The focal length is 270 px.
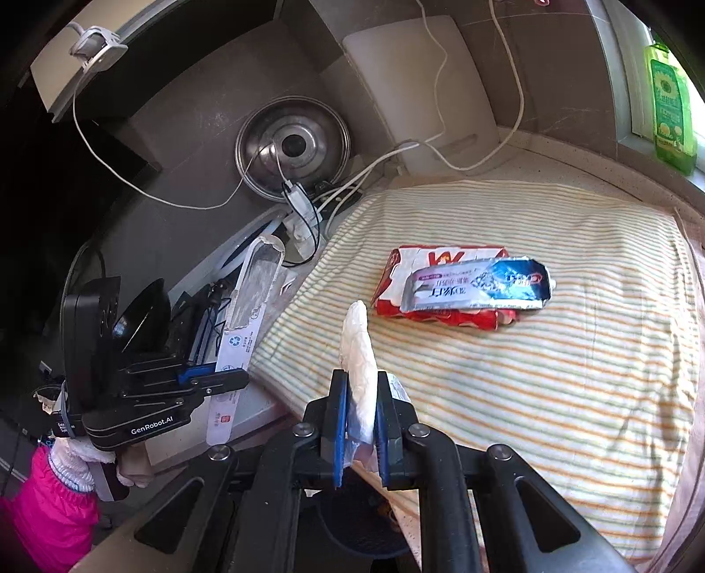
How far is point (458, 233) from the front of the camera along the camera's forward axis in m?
0.348

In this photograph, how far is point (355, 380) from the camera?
0.101 meters

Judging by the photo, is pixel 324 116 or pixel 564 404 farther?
pixel 324 116

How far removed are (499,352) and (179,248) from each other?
81.8cm

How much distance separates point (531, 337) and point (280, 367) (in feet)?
0.950

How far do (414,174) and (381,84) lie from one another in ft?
0.662

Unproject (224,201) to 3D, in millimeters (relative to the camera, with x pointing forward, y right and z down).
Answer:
(646, -362, -288)

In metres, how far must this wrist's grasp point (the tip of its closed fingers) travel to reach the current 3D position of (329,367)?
0.183

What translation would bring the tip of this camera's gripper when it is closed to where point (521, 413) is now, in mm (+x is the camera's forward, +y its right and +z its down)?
(44, 129, 48)

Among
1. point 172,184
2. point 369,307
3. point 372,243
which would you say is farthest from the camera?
point 172,184

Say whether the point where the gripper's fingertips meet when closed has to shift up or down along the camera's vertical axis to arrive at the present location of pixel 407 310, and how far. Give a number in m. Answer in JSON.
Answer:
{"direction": "up", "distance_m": 0.032}

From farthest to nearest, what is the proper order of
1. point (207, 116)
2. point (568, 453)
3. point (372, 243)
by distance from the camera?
point (207, 116) → point (372, 243) → point (568, 453)

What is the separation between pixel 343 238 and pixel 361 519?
2.015 feet

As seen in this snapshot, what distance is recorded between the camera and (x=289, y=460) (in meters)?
0.062

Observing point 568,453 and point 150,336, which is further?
point 150,336

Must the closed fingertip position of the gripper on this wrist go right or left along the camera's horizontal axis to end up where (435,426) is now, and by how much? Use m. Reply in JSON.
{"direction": "right", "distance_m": 0.065}

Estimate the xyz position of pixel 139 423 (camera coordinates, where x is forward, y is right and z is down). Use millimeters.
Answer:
(128, -147, 80)

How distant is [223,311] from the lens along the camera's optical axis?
52.5 centimetres

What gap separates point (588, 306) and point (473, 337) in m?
0.128

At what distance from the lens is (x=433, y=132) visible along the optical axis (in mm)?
462

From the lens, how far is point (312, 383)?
0.994 feet

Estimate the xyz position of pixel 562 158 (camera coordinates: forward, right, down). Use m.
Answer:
(0.366, 0.415, -0.298)

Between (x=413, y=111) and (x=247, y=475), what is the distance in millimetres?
584

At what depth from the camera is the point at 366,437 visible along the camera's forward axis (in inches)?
3.46

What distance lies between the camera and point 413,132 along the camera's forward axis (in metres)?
0.457

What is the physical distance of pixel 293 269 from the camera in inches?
19.88

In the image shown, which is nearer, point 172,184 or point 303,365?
point 303,365
